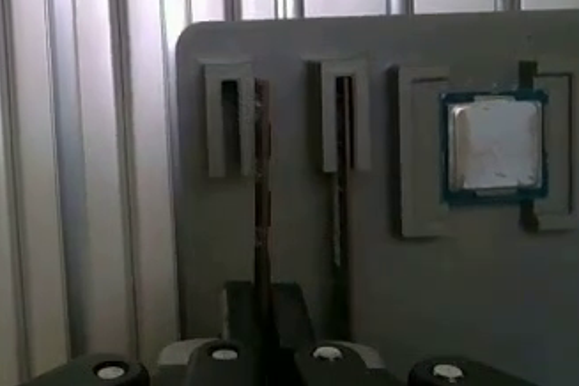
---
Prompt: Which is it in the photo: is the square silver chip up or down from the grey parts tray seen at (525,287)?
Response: Up.

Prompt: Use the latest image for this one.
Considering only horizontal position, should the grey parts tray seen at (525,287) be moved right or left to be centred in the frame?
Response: Left.

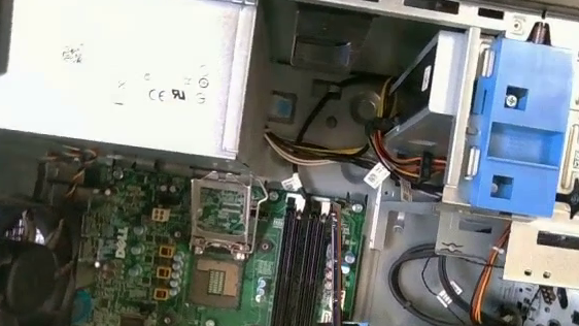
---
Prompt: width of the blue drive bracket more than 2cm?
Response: Yes.

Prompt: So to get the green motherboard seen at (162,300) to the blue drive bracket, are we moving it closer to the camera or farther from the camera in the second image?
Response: Closer.

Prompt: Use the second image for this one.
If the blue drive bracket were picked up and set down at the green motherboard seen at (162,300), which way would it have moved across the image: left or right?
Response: Left.

